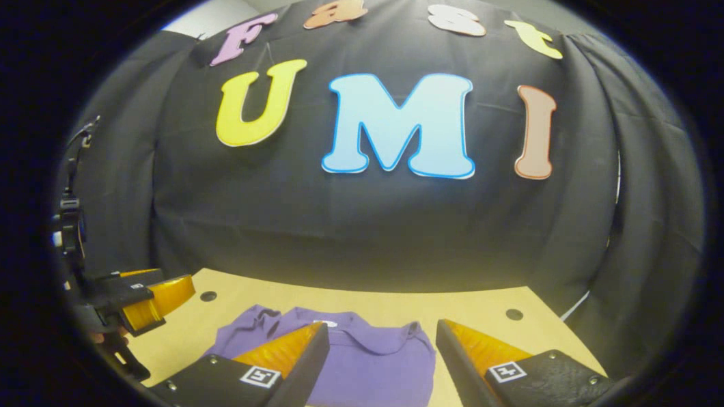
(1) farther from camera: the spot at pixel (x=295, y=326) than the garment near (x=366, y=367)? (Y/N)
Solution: Y
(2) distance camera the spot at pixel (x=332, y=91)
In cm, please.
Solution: 48.5 cm
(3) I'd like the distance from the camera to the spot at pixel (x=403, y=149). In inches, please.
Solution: 18.7 in
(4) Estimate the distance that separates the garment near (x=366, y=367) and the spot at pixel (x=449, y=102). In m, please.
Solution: 0.653 m
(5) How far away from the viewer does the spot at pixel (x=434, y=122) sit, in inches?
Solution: 17.8 in
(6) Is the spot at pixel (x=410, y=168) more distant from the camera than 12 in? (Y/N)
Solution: Y
